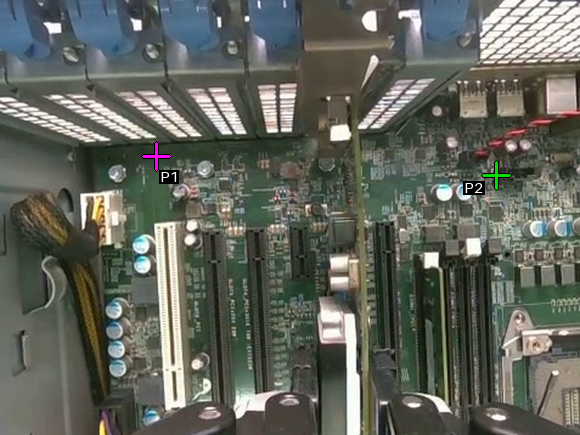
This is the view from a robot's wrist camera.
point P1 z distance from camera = 23 cm
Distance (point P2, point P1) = 17 cm
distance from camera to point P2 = 23 cm
